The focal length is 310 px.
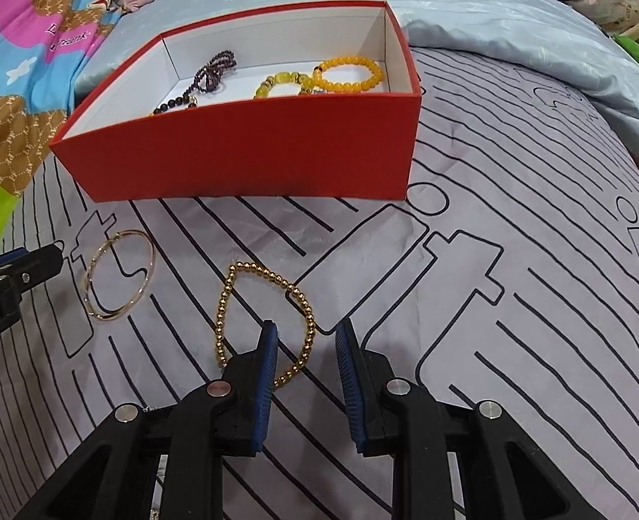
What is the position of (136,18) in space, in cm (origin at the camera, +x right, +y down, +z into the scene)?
(-38.9, -52.6, 41.8)

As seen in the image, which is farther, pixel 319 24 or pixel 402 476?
pixel 319 24

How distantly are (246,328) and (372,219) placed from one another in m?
0.083

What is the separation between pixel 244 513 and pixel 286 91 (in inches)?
11.03

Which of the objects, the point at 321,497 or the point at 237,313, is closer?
the point at 321,497

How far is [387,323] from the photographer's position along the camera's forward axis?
0.429 ft

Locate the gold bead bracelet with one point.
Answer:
[222, 308]

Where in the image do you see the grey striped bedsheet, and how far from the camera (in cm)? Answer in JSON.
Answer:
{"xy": [526, 318], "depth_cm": 12.2}

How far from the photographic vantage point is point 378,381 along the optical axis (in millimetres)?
84

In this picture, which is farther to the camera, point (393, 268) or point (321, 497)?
point (393, 268)

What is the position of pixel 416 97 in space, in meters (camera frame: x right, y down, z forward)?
(0.039, -0.063, 0.104)

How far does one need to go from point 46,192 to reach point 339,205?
288mm

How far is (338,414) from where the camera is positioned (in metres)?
0.115

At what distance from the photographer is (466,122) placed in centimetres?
19.0

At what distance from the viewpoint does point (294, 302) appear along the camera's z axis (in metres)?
0.139

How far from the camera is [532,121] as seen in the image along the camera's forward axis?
0.620 feet

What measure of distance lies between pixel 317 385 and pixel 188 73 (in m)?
0.324

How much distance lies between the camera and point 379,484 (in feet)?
0.325

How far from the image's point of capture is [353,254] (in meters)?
0.148
